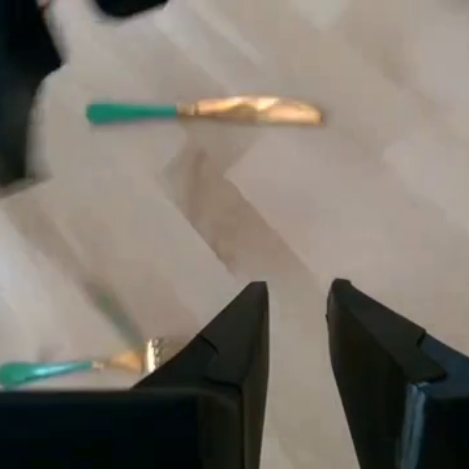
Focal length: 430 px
(1) To tap the teal handle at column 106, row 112 on the edge farthest from the gripper, which edge should the gripper aim for, right or left as seen by the camera?
Solution: left
(2) If the teal handle were pushed to the right in the image, would it end up nearer the photo's centre?
Solution: yes
